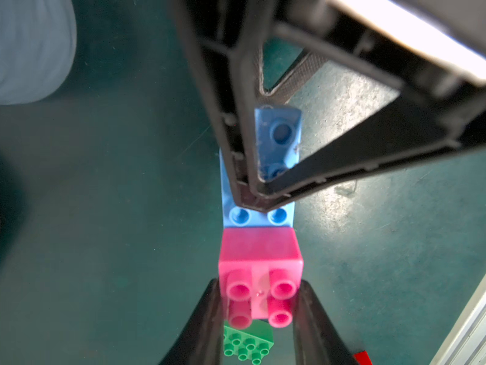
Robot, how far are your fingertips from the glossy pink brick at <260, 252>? 2.9 cm
